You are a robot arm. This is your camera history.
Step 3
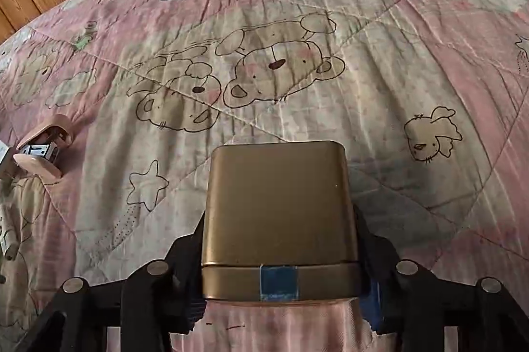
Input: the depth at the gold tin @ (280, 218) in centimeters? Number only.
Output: 8.8
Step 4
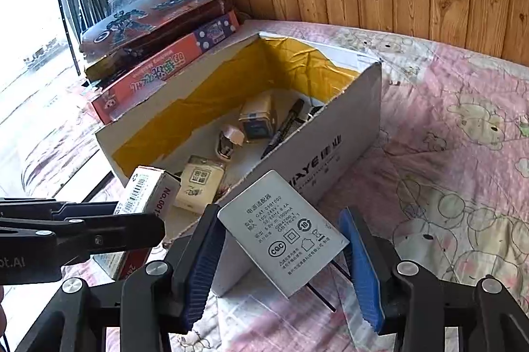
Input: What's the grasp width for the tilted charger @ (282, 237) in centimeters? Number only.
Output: 3.0
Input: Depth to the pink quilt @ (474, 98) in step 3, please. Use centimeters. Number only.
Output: 14.6
